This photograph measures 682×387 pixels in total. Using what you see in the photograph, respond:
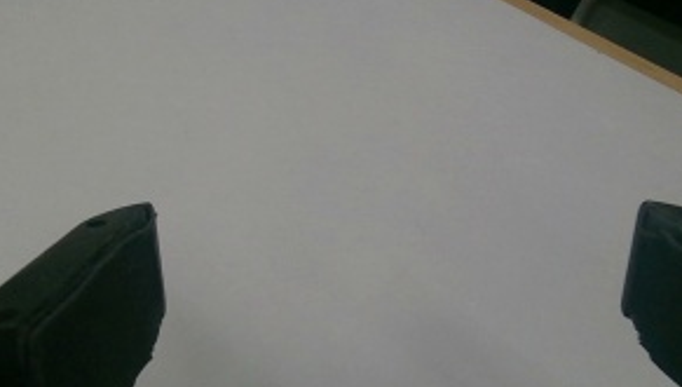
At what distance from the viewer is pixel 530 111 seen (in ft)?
0.96

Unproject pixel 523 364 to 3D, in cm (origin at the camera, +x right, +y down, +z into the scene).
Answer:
(6.1, 5.7, 16.9)

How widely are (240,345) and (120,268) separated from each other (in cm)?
8.2

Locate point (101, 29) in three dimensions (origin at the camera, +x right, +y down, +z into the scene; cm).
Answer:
(-11.6, -8.0, 24.7)

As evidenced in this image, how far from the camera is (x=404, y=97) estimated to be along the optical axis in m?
0.27

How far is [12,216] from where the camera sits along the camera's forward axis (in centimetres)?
16.1

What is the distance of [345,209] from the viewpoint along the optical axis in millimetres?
200

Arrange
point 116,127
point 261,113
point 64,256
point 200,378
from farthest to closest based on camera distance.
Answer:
1. point 261,113
2. point 116,127
3. point 200,378
4. point 64,256

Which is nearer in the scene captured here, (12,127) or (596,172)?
(12,127)

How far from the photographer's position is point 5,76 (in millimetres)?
206

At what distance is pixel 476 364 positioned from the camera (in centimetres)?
16.4

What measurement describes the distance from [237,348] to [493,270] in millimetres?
102

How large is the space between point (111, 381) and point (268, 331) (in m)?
0.09

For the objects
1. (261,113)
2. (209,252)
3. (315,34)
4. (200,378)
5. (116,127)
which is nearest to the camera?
(200,378)

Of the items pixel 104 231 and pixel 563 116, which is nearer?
pixel 104 231

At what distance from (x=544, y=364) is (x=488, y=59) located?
0.21 meters

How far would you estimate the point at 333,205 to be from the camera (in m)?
0.20

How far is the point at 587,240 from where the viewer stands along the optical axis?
0.730ft

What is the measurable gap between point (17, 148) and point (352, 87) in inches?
5.96

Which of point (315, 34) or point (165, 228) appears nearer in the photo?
point (165, 228)

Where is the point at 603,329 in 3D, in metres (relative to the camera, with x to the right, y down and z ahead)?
(0.098, 0.051, 0.188)

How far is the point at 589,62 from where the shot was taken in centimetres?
36.5

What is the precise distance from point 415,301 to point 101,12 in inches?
8.30
